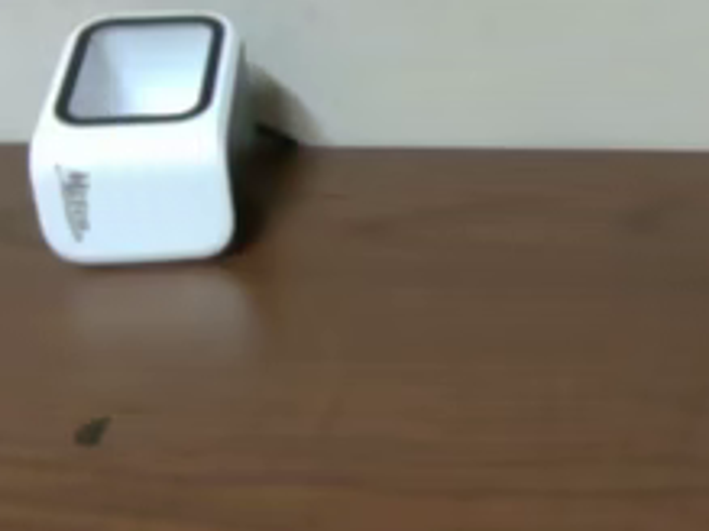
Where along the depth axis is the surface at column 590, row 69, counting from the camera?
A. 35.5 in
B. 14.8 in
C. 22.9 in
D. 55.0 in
C. 22.9 in
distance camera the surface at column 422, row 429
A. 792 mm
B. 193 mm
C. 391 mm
C. 391 mm
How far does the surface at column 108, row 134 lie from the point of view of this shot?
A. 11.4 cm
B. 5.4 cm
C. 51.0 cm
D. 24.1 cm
C. 51.0 cm
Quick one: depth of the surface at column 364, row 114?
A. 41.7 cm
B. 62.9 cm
B. 62.9 cm
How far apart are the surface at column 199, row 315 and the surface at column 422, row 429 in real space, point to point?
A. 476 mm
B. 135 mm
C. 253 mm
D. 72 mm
B. 135 mm
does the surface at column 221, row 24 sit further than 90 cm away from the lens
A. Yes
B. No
B. No
